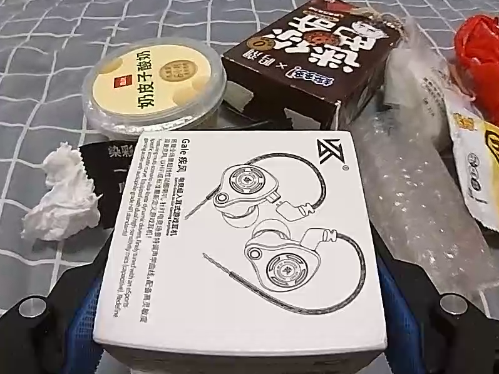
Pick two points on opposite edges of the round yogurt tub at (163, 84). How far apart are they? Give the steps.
Actual size ≈ 8.3 cm
Edges: (83, 98), (225, 76)
Apparent size = √((225 − 83)² + (98 − 76)²) = 144 px
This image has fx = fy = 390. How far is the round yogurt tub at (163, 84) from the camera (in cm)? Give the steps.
Distance = focal length × actual size / apparent size = 390 × 8.3 / 144 = 22.5 cm
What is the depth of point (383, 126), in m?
0.246
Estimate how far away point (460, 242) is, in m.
0.176
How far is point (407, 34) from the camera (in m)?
0.294
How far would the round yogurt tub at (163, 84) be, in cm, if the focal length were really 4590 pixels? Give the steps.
Distance = focal length × actual size / apparent size = 4590 × 8.3 / 144 = 264.6 cm
